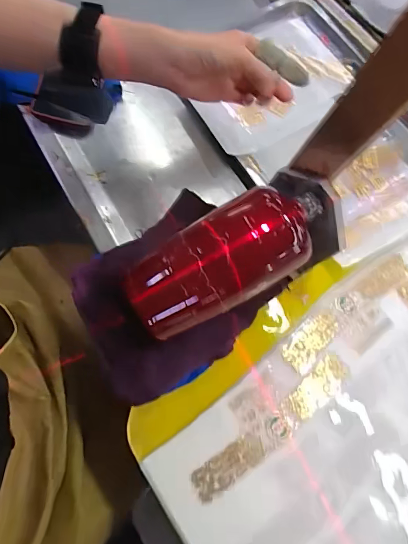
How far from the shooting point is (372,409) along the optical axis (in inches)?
16.45

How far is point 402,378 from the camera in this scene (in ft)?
1.424

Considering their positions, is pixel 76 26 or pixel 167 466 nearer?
pixel 76 26

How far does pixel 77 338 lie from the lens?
48.8 centimetres

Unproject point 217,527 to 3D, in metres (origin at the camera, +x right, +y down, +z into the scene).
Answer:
(0.008, 0.217, 0.372)

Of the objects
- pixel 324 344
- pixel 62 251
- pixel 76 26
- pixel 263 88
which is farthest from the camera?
pixel 62 251

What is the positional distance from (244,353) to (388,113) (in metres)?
0.262

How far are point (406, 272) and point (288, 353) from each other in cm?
17.6

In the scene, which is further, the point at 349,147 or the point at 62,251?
the point at 62,251

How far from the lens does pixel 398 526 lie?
0.390 meters

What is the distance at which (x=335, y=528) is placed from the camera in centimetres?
38.7

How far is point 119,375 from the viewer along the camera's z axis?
373 mm

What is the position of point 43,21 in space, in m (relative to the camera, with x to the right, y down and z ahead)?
(-0.146, -0.227, 0.288)

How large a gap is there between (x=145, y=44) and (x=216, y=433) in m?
0.379

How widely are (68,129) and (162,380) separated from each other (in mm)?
330

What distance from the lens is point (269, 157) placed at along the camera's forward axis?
48.1 cm

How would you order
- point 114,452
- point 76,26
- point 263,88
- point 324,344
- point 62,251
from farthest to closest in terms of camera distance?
point 62,251
point 114,452
point 324,344
point 263,88
point 76,26

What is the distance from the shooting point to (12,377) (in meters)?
0.407

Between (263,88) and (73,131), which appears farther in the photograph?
(73,131)

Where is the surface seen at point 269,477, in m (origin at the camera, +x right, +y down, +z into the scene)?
(0.057, 0.184, 0.391)

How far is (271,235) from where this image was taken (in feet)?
1.038

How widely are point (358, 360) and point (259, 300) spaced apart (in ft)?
0.389
